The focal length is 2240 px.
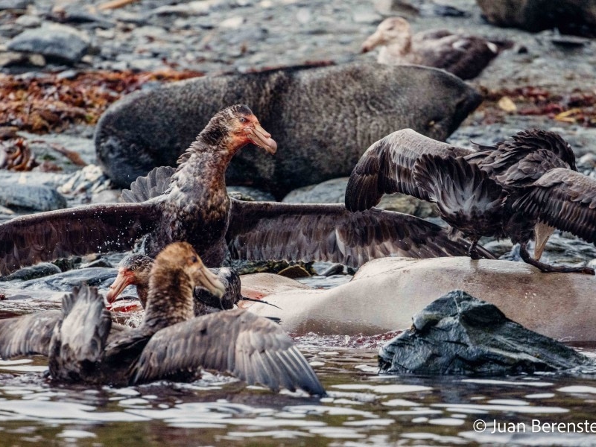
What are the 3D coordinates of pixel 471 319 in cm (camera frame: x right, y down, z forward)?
(87, 48, 1125)

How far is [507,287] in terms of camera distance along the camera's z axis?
1358cm

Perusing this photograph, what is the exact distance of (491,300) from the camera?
44.2 feet

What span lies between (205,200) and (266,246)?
2.14 metres

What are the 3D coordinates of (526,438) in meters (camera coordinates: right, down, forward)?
(0.84, 0.79, 8.28)

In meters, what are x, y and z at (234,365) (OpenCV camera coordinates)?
(-0.27, 0.60, 9.50)

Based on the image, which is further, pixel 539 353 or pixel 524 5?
pixel 524 5

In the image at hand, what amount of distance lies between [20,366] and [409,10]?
96.9 feet

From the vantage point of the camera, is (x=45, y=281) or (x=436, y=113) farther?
(x=436, y=113)

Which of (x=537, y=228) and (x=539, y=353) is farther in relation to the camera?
(x=537, y=228)

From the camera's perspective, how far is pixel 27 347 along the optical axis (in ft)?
35.0

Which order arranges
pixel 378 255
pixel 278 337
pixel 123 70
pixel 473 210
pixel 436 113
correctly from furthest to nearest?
pixel 123 70
pixel 436 113
pixel 378 255
pixel 473 210
pixel 278 337

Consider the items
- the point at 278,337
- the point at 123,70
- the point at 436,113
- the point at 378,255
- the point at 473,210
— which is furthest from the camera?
the point at 123,70

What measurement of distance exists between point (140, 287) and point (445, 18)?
26202 mm

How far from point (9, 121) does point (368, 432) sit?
21.3 meters

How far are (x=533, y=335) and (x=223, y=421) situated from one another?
2912 millimetres

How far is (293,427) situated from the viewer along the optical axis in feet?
28.2

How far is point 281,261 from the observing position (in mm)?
18578

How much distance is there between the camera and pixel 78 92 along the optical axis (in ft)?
104

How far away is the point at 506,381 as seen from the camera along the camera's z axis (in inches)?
411

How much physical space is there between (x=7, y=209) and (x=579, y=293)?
983 centimetres

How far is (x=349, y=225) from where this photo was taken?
57.9ft

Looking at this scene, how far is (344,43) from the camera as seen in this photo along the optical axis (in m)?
36.6
